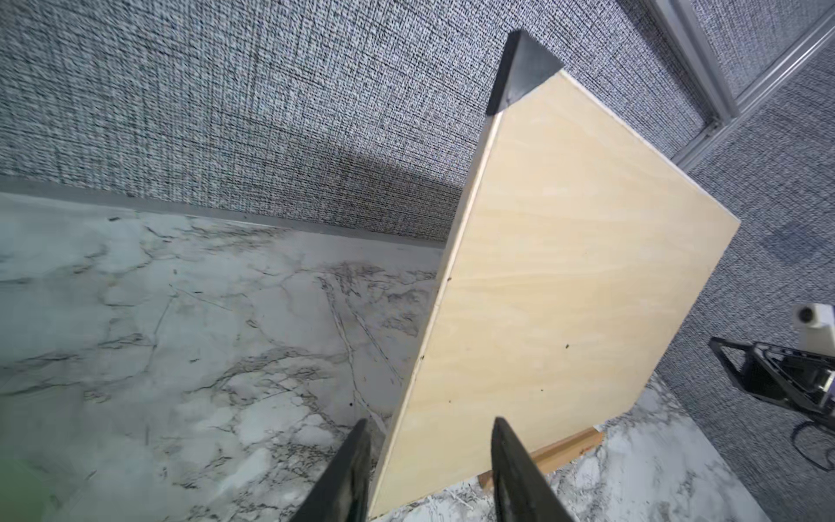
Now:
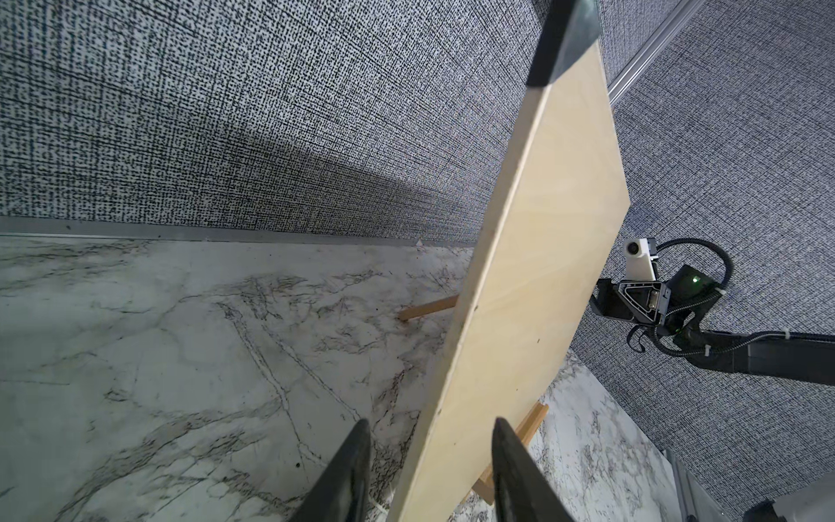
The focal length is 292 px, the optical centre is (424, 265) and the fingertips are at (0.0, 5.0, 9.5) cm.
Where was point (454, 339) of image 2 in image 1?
[433, 301]
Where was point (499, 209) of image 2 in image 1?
[464, 204]
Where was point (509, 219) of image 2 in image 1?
[474, 213]
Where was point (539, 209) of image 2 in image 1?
[520, 210]
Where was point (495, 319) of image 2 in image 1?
[482, 298]
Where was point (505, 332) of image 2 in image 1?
[503, 317]
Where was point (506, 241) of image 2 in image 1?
[478, 230]
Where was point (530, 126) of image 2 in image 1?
[486, 144]
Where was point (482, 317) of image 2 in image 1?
[460, 290]
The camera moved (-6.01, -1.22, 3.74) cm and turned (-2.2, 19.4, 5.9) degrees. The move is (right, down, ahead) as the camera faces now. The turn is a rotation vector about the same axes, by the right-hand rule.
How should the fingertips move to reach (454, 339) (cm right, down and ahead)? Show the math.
Match in image 1: (433, 301)
Lens distortion: small
Corrected for the turn = (433, 301) rotated by (2.2, -19.4, -5.9) degrees = (335, 295)
Shift in x = 335 - 454 = -119 px
Pixels from centre = 335 - 424 = -89 px
Depth = (focal length * move right - pixels from centre * move ahead) / shift = (292 * (-6.01) - (-89) * 3.74) / (-119) = (-1754.92 - (-332.86)) / (-119) = -1422.06 / (-119) = 12.0 cm
Right of the camera = (x - centre x) * depth / focal length = (454 - 424) * 12.0 / 292 = 1.2 cm
Down from the camera = (y - centre y) * depth / focal length = (339 - 265) * 12.0 / 292 = 3.0 cm
Offset = (right, down, depth) - fingertips = (1.2, 3.0, 12.0) - (0.0, 5.0, 9.5) = (1.2, -2.0, 2.5) cm
Between the fingers? no
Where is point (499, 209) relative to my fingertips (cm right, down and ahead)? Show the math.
Match in image 1: (464, 204)
Lens distortion: small
Corrected for the turn = (464, 204) rotated by (2.2, -19.4, -5.9) degrees = (357, 192)
Shift in x = 357 - 499 = -142 px
Pixels from centre = 357 - 424 = -67 px
Depth = (focal length * move right - pixels from centre * move ahead) / shift = (292 * (-6.01) - (-67) * 3.74) / (-142) = (-1754.92 - (-250.58)) / (-142) = -1504.34 / (-142) = 10.6 cm
Right of the camera = (x - centre x) * depth / focal length = (499 - 424) * 10.6 / 292 = 2.7 cm
Down from the camera = (y - centre y) * depth / focal length = (209 - 265) * 10.6 / 292 = -2.0 cm
Offset = (right, down, depth) - fingertips = (2.7, -2.0, 10.6) - (0.0, 5.0, 9.5) = (2.7, -7.0, 1.1) cm
Between the fingers? no
